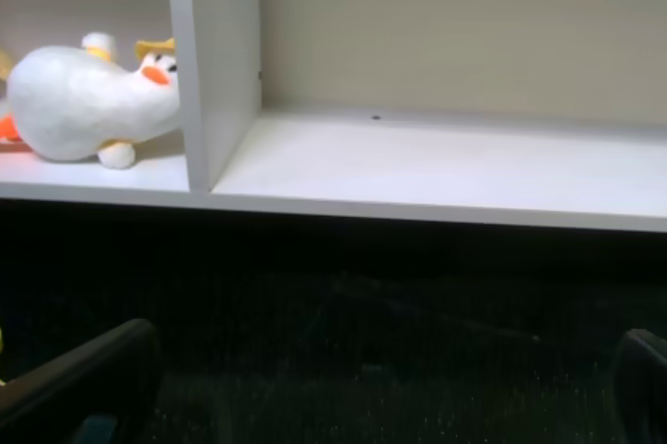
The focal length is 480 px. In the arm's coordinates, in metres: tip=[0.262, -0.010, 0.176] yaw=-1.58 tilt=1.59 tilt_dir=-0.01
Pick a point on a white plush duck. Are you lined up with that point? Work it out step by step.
White plush duck: pixel (91, 108)
Where the gripper would land if lowered vertically: below the image
Error right in the image ≈ -0.199 m
Error up in the image ≈ 0.226 m
Image right, in the arm's axes = (cos(yaw), sin(yaw)) = (cos(-1.58), sin(-1.58)) = (-0.009, -1.000)
Image up, in the arm's axes = (-sin(yaw), cos(yaw)) = (1.000, -0.009)
Move = error right * image right + error up * image up = -0.199 * (-0.009, -1.000) + 0.226 * (1.000, -0.009) = (0.228, 0.197) m
New position = tip + move = (0.262, -0.010) + (0.228, 0.197) = (0.490, 0.187) m
Length of the move = sqrt(0.228^2 + 0.197^2) = 0.301 m
Lined up (within 0.02 m)? 0.301 >= 0.02, so no
